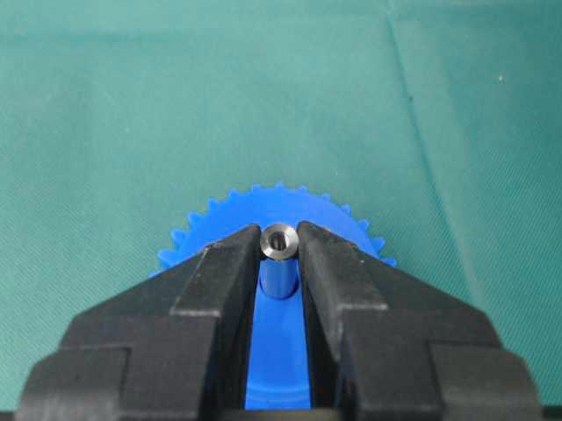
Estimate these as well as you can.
[INFO] depth to the point at (439,171): 0.228 metres
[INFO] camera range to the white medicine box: not in this picture
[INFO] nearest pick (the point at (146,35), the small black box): not in this picture
[INFO] Distance (the point at (558,338), the point at (206,110)): 0.155 metres
